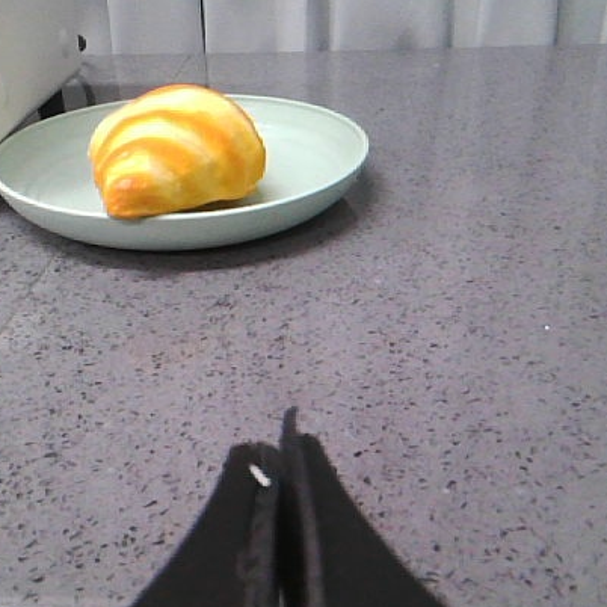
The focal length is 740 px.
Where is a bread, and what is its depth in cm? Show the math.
Position in the image: (178, 150)
Edge pixels: (92, 165), (255, 131)
Apparent size = sqrt((255 - 92)^2 + (165 - 131)^2) = 167 px
Real size ≈ 7.5 cm
Depth = focal length * real size / apparent size = 740 * 7.5 / 167 = 33.2 cm
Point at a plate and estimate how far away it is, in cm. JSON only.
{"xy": [41, 172], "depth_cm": 40.6}
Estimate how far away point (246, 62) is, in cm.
68.5
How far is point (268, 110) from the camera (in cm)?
46.3
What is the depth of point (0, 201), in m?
0.405
